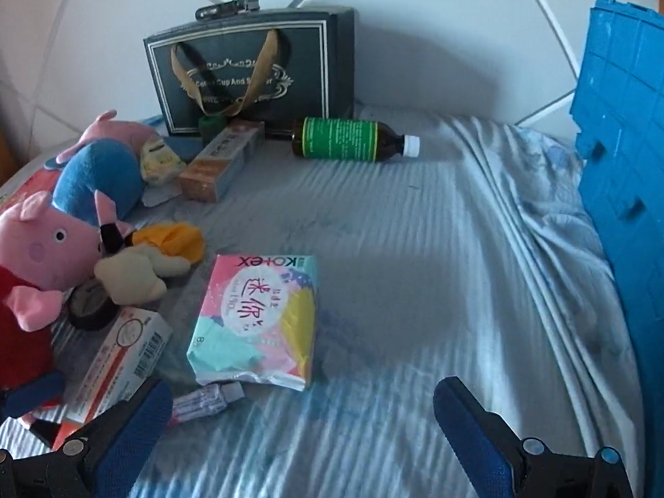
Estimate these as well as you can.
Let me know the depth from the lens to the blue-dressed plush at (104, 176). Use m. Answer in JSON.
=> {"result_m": 0.259}
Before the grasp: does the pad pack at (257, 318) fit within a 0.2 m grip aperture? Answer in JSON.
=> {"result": true}
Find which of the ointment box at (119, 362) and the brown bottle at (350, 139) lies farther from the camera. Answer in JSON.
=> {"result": "brown bottle"}
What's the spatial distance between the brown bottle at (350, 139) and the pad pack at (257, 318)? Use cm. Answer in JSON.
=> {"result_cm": 24.0}
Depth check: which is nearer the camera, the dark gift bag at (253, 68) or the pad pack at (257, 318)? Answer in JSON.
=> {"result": "pad pack"}
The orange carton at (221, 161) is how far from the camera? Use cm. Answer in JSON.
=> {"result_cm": 31.7}
